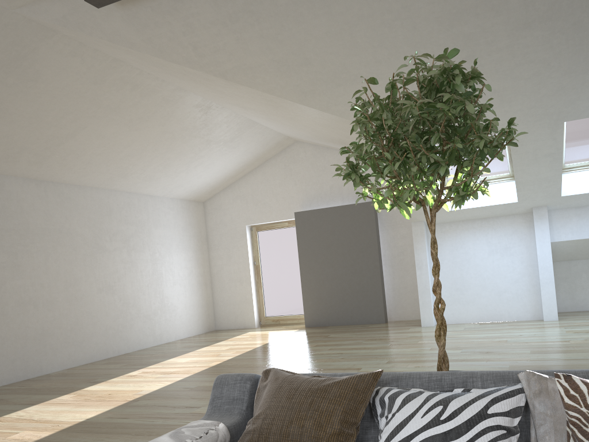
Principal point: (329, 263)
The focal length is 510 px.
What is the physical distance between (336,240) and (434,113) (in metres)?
7.64

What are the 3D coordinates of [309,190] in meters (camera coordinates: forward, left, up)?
(10.12, 0.41, 1.45)

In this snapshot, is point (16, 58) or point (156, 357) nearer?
point (16, 58)

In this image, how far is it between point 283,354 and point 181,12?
4240 mm

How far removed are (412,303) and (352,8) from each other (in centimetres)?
596

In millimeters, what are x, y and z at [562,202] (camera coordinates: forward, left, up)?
(7508, -3418, 889)

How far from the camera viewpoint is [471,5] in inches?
170

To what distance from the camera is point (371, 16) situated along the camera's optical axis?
447 centimetres

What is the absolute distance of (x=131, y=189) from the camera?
8.92 m

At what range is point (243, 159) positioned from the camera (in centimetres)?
986

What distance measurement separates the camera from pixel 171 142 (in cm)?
804

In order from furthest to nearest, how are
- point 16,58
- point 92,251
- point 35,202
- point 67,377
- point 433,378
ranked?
1. point 92,251
2. point 35,202
3. point 67,377
4. point 16,58
5. point 433,378

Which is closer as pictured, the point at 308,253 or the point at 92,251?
the point at 92,251

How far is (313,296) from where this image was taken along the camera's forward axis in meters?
9.81

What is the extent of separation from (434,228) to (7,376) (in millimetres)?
6578

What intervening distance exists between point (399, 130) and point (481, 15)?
297cm

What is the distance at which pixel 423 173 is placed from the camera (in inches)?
84.3

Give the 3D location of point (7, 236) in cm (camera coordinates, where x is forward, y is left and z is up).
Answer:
(683, 431, 36)

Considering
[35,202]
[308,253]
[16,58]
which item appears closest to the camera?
[16,58]

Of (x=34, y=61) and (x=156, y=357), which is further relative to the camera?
(x=156, y=357)

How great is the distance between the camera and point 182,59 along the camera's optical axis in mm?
5073

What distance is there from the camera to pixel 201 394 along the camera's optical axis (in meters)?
4.99

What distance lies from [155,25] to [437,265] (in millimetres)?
3827
